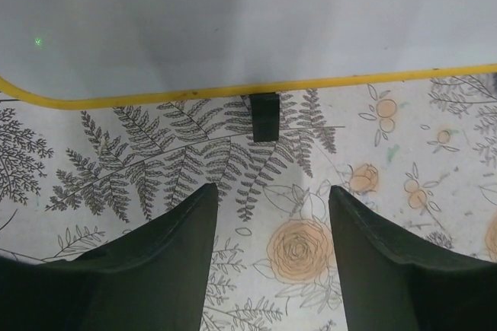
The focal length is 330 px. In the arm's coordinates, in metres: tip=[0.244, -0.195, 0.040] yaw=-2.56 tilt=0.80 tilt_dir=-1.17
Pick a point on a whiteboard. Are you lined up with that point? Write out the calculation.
Whiteboard: at (88, 32)
Where the gripper would land, going straight down: (263, 179)
Error right in the image ≈ -0.069 m
Error up in the image ≈ 0.063 m
Image right, in the arm's axes = (cos(yaw), sin(yaw)) = (cos(-2.56), sin(-2.56)) = (-0.836, -0.549)
Image up, in the arm's axes = (-sin(yaw), cos(yaw)) = (0.549, -0.836)
Move = error right * image right + error up * image up = -0.069 * (-0.836, -0.549) + 0.063 * (0.549, -0.836) = (0.092, -0.015) m
Target = tip + move = (0.244, -0.195) + (0.092, -0.015) = (0.336, -0.210) m
Distance to move = sqrt(0.092^2 + (-0.015)^2) = 0.093 m
Lined up (within 0.02 m)? 0.093 >= 0.02, so no
